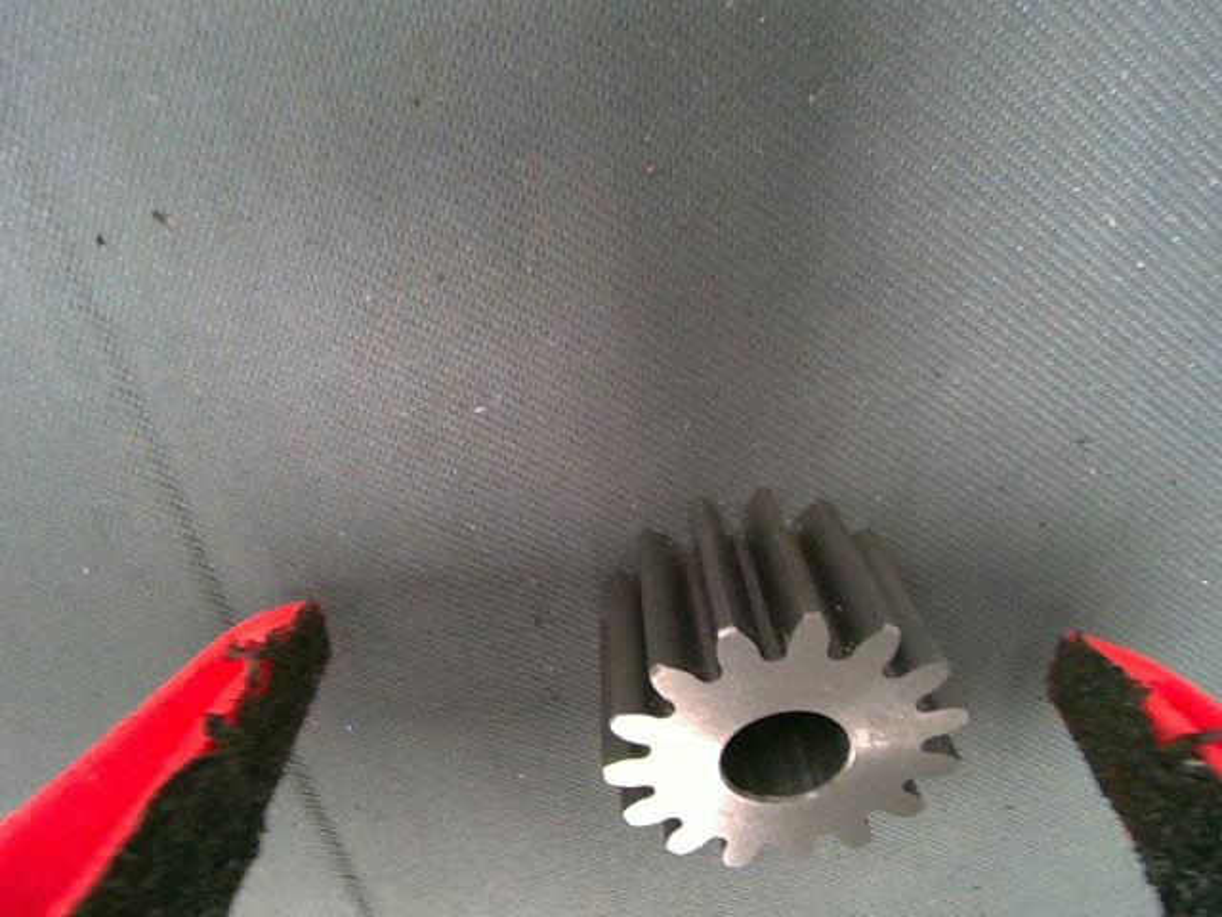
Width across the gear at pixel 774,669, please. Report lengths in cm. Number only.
3.8

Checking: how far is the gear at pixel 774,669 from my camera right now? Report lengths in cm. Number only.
7.4

